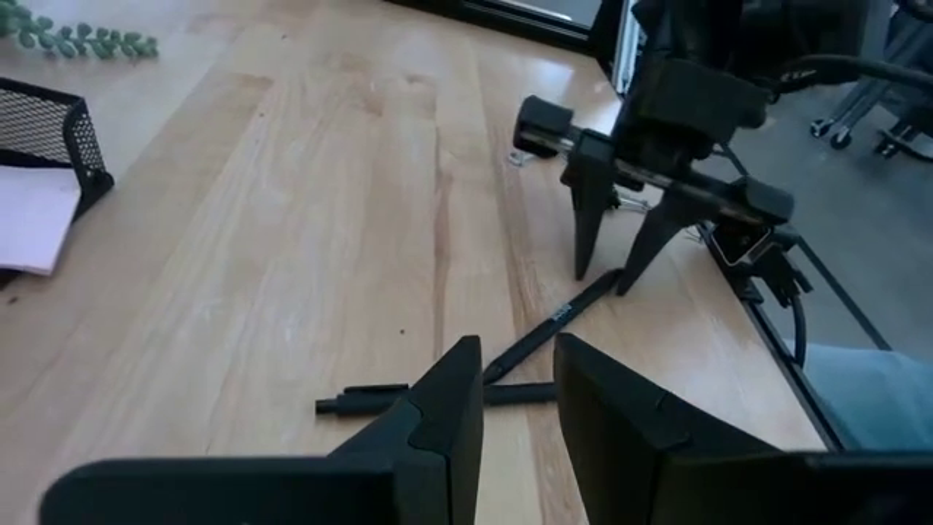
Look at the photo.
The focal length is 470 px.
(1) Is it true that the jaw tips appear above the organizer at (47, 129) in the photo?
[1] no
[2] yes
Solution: 1
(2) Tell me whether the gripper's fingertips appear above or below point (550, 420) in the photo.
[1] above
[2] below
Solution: 1
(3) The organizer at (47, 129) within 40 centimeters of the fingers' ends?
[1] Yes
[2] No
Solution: 1
